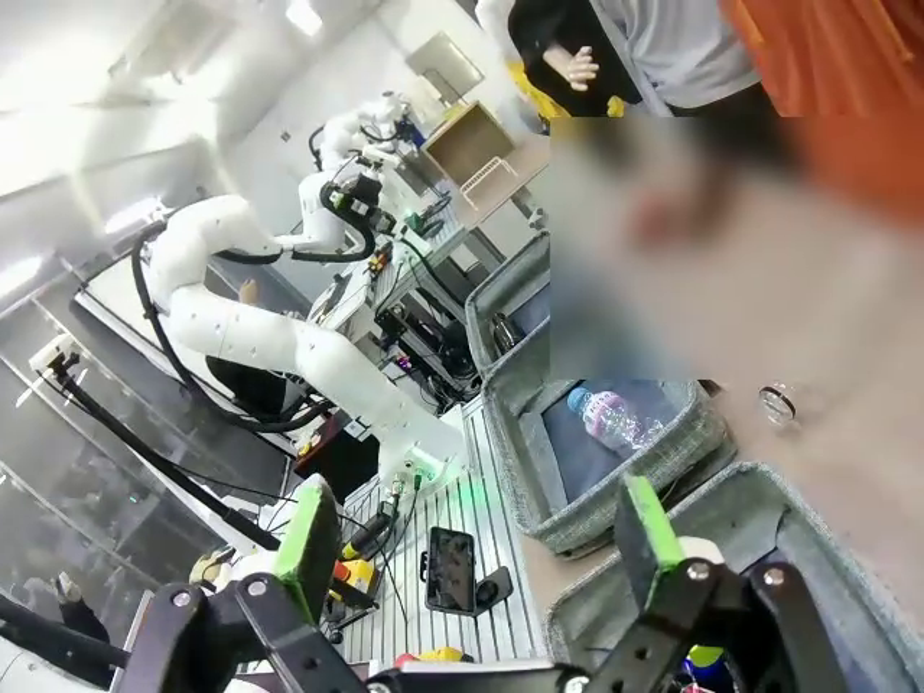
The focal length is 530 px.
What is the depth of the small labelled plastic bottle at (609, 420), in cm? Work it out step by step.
True span ≈ 5.8 cm
Edge pixels: (597, 439), (623, 399)
Apparent span = √((623 - 597)² + (439 - 399)²) = 48 px
Distance from the camera = focal length · true span / apparent span = 530 · 5.8 / 48 = 64.0 cm
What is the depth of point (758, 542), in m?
0.372
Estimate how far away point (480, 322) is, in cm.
96.6
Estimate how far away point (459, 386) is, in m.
2.667
